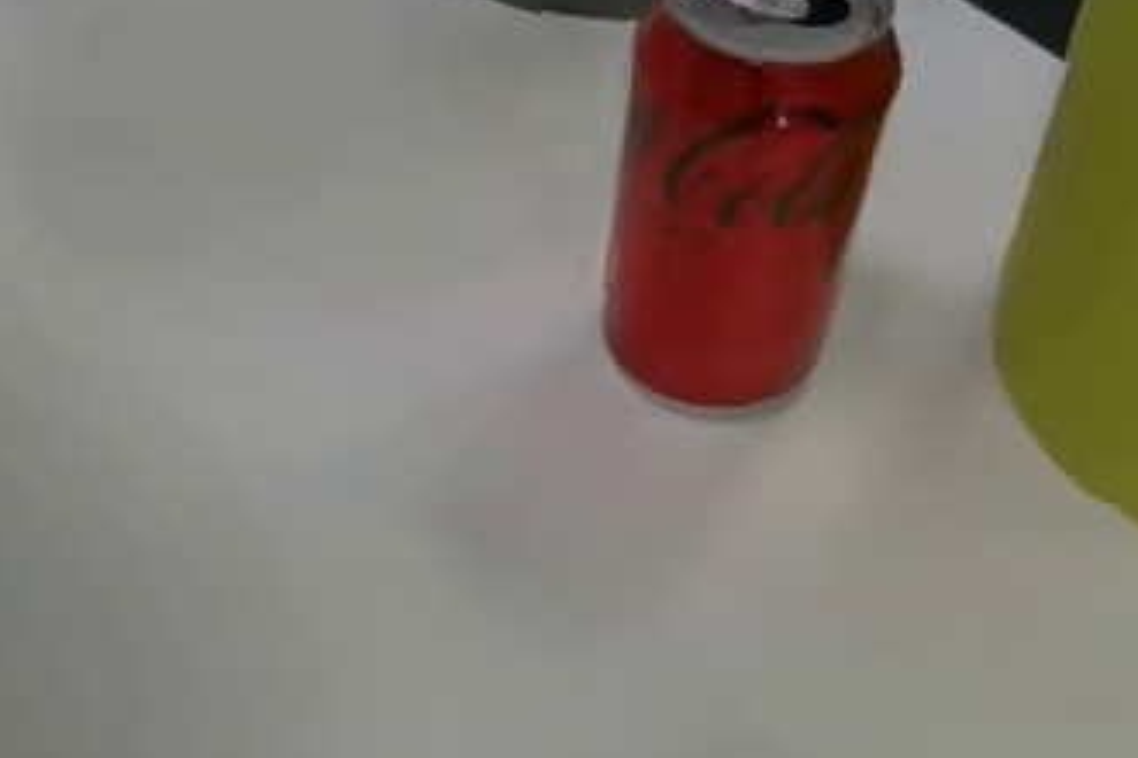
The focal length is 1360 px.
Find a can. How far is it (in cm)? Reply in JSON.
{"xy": [760, 101], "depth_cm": 30.9}
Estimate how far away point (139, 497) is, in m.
0.371
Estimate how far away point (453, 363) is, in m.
0.407
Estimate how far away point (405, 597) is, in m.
0.354
